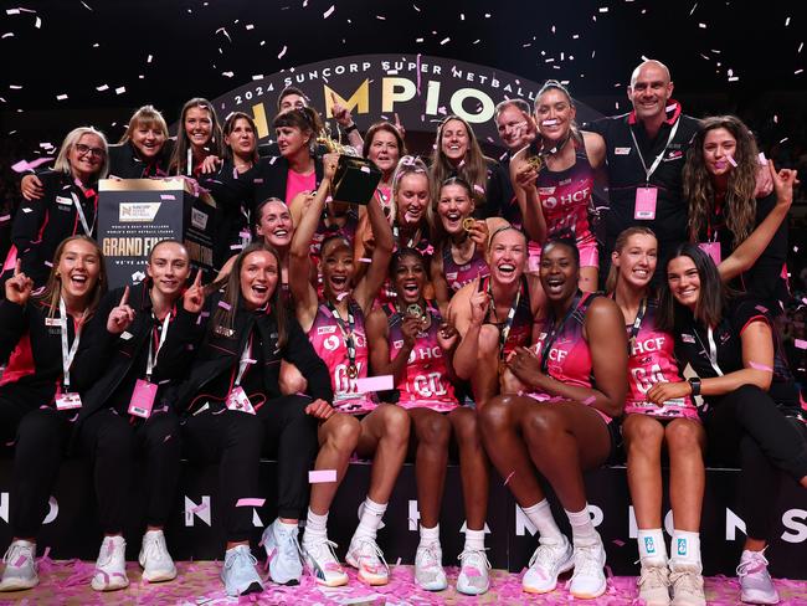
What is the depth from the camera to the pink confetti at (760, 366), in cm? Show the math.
Opposite edges: (747, 364), (774, 369)
True size across the line of sight ~ 8.7 cm
Size in pixels = sqrt((774 - 747)**2 + (369 - 364)**2) = 27 px
Focal length ~ 850 px
Depth = focal length * true size / size in pixels = 850 * 8.7 / 27 = 273.9 cm
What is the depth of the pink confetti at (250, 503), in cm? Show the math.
Opposite edges: (236, 502), (264, 502)
True size across the line of sight ~ 8.8 cm
Size in pixels = 264 - 236 = 28 px
Depth = focal length * true size / size in pixels = 850 * 8.8 / 28 = 267.1 cm
